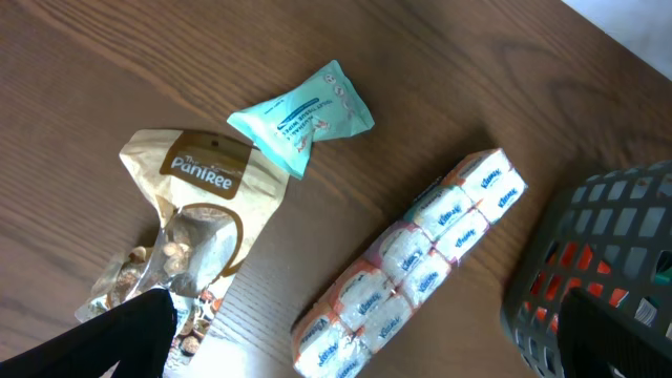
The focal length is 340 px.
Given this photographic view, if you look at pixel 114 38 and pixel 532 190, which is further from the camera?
pixel 532 190

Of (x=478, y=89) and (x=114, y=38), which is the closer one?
(x=114, y=38)

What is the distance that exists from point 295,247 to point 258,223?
0.05 metres

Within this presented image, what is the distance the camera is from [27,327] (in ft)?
1.05

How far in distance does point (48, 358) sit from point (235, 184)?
0.27 m

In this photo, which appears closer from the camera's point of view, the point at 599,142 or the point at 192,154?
the point at 192,154

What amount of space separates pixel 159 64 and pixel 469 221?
1.132ft

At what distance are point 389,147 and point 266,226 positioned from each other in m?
0.16

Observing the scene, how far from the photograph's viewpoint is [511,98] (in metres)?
0.41

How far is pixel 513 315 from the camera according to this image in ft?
1.19

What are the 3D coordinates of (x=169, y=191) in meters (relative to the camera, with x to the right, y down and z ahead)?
(-0.146, 0.002, 0.295)

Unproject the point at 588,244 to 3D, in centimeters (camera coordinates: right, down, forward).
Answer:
(23.2, 5.1, 31.2)

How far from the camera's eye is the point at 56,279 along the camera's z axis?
0.32m

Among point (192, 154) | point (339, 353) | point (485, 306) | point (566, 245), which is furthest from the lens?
point (485, 306)

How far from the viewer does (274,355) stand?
0.35 metres

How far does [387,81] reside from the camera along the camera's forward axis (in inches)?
15.10

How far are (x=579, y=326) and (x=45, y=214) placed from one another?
1.374 ft

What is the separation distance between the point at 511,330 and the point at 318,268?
0.717ft

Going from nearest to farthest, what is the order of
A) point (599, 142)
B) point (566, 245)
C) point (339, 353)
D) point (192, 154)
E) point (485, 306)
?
1. point (339, 353)
2. point (192, 154)
3. point (566, 245)
4. point (485, 306)
5. point (599, 142)

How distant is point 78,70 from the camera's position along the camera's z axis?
33.4 cm

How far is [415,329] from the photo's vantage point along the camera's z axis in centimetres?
37.8

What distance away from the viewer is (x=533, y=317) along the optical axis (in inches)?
12.87

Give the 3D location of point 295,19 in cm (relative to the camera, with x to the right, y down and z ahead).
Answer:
(-4.6, -18.6, 37.0)
